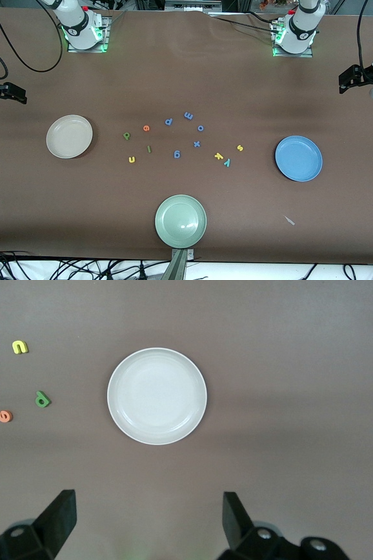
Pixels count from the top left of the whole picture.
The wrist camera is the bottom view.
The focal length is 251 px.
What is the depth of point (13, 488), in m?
0.574
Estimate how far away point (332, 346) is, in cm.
49.6
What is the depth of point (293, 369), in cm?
50.7
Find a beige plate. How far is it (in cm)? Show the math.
Position in the image: (156, 396)
Opposite edges: (106, 396), (207, 396)
Apparent size = 207 - 106 = 101 px
Real size ≈ 20.0 cm
Distance from the camera = focal length · real size / apparent size = 251 · 20.0 / 101 = 49.7 cm
